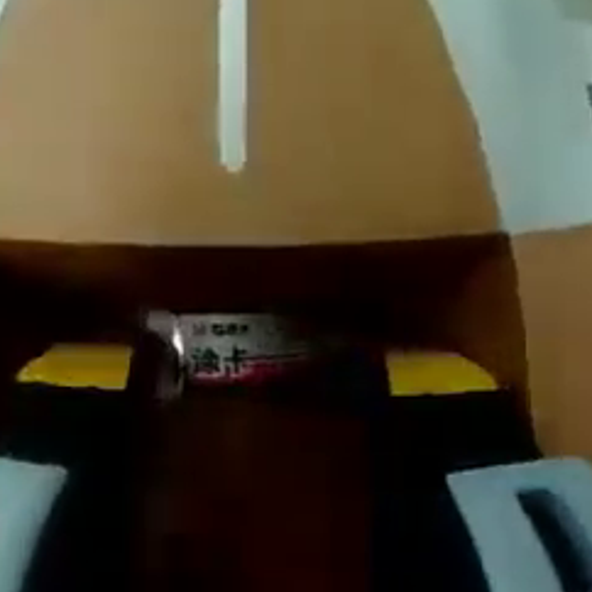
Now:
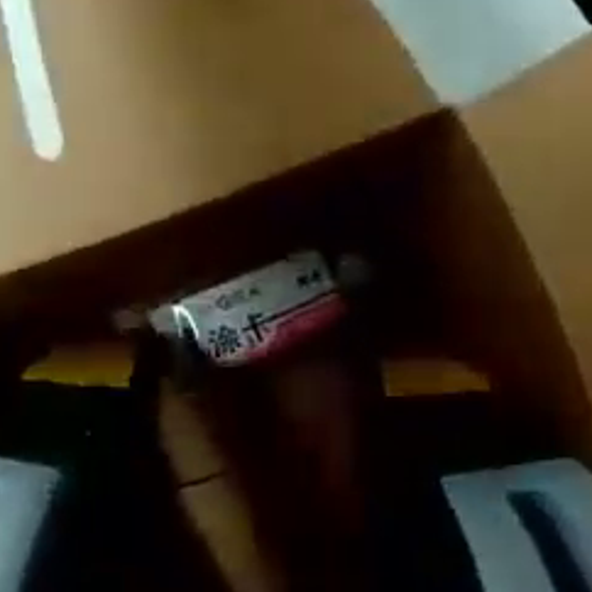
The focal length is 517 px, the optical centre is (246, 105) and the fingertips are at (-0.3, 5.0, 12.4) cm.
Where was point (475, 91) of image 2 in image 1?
[524, 227]
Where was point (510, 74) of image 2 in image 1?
[550, 225]
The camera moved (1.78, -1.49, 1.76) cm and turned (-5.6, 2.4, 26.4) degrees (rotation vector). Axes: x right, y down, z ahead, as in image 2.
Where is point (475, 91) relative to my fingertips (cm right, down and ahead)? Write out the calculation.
Match in image 1: (524, 227)
Lens distortion: significant, but it mostly cancels in the depth
Without the rotation = (524, 227) rotated by (5.6, -2.4, -26.4) degrees = (509, 48)
Parallax in y = 48 - 91 = -43 px
Pixels from centre = 48 - 105 = -57 px
Depth = (focal length * move down - pixels from centre * move ahead) / parallax = (517 * (-1.49) - (-57) * 1.76) / (-43) = (-770.33 - (-100.32)) / (-43) = -670.01 / (-43) = 15.6 cm
Right of the camera: about 7.4 cm
Down from the camera: about -0.5 cm
Offset = (right, down, depth) - fingertips = (7.4, -0.5, 15.6) - (-0.3, 5.0, 12.4) = (7.7, -5.5, 3.2) cm
Between the fingers? no
